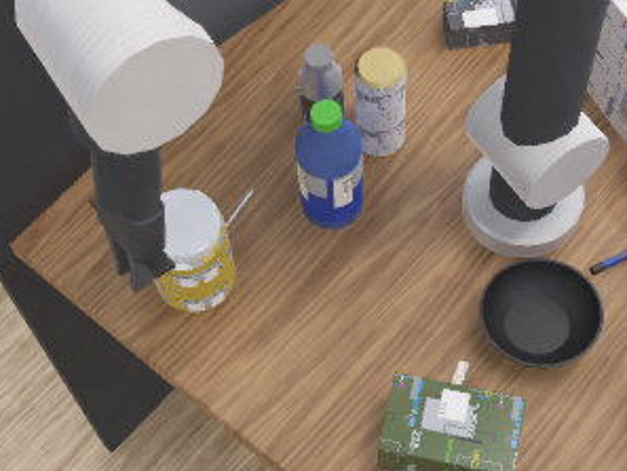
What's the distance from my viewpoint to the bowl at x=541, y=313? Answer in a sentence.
By my estimate, the bowl at x=541, y=313 is 4.0 feet from the camera.
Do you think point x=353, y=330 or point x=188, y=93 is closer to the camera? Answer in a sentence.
Point x=353, y=330 and point x=188, y=93 differ in depth, and the closer of them is point x=188, y=93.
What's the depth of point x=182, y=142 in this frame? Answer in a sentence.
Point x=182, y=142 is at a depth of 4.5 feet.
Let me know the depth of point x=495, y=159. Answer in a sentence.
The depth of point x=495, y=159 is 3.8 feet.
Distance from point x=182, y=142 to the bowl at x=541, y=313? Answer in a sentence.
The bowl at x=541, y=313 and point x=182, y=142 sit about 1.5 feet from each other.
